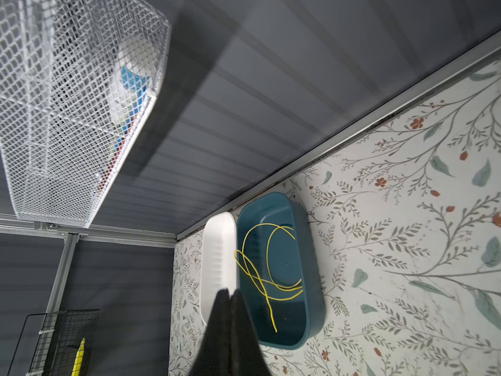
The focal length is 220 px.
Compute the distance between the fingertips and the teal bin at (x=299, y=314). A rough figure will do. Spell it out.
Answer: Three hundred eighty millimetres.
